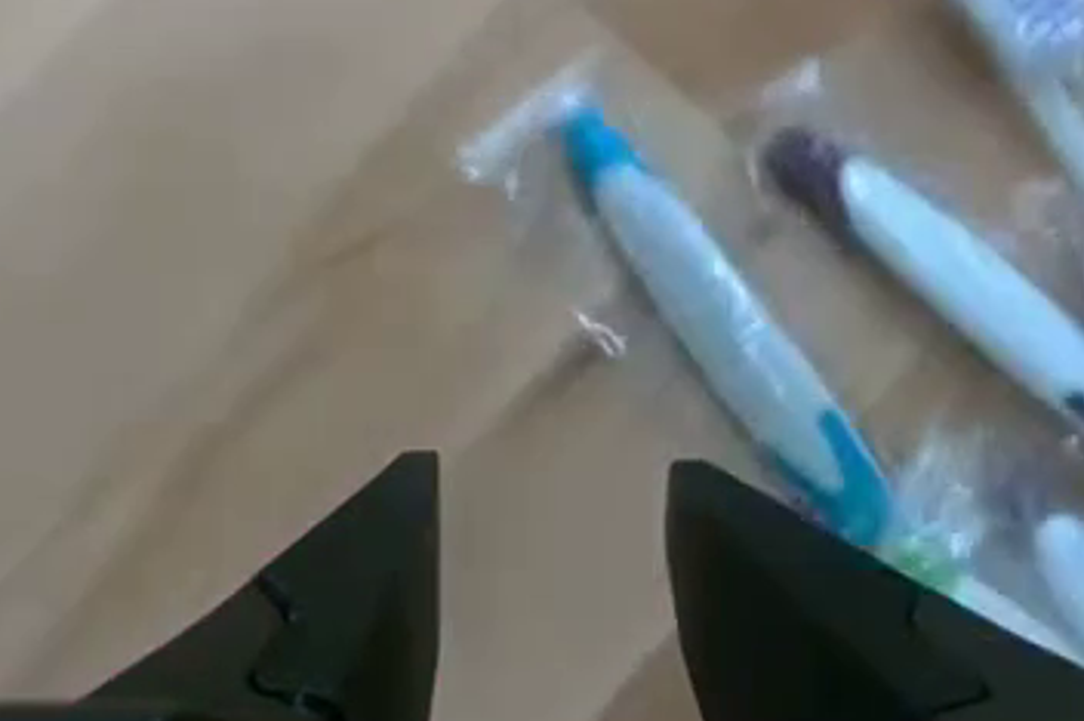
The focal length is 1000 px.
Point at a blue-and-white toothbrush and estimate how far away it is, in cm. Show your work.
Location: (722, 337)
Edge pixels: (563, 123), (882, 535)
Apparent size = √((882 − 563)² + (535 − 123)²) = 521 px
Physical size ≈ 8.5 cm
Distance = focal length × physical size / apparent size = 1000 × 8.5 / 521 = 16.3 cm
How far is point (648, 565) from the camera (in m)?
0.164
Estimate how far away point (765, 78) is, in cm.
17.0
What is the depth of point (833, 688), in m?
0.068
